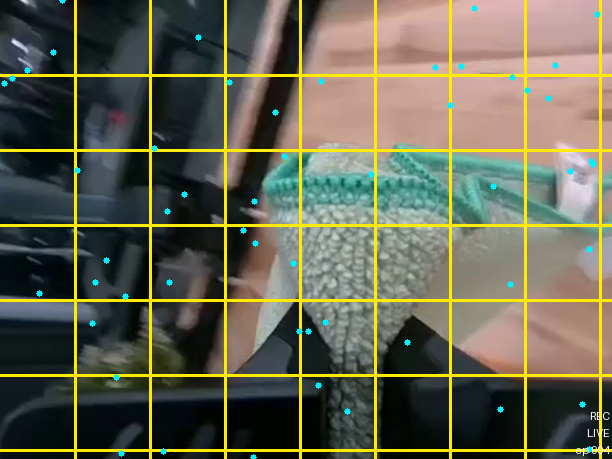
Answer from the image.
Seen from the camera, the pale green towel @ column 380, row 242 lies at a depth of 8cm.
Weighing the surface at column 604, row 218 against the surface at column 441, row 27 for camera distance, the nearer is the surface at column 604, row 218.
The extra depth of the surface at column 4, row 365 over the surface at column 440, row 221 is 244cm.
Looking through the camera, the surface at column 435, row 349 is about 7cm away.
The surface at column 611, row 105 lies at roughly 26cm from the camera.
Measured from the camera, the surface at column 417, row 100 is 40cm away.
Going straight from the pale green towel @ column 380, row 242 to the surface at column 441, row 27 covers 39cm.
